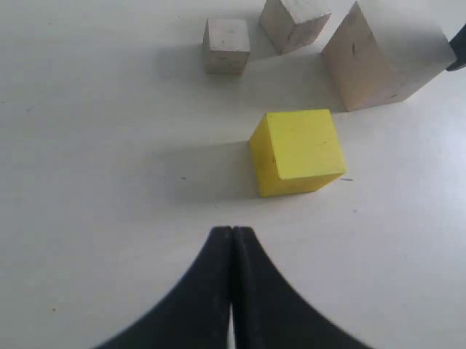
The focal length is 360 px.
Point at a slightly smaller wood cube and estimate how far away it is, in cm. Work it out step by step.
Location: (227, 46)
Edge pixels: (226, 19), (226, 73)
Apparent size = 73 - 19 = 54 px
Actual size ~ 5.3 cm
Depth = focal length * actual size / apparent size = 360 * 5.3 / 54 = 35.3 cm
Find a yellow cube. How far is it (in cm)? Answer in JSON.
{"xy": [295, 145], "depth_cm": 29.4}
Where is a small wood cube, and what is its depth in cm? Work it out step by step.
Location: (293, 23)
Edge pixels: (262, 27), (323, 27)
Apparent size = 323 - 262 = 61 px
Actual size ~ 6.7 cm
Depth = focal length * actual size / apparent size = 360 * 6.7 / 61 = 39.5 cm
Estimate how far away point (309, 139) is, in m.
0.30
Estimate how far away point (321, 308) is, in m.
0.31
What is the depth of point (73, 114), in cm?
33.2
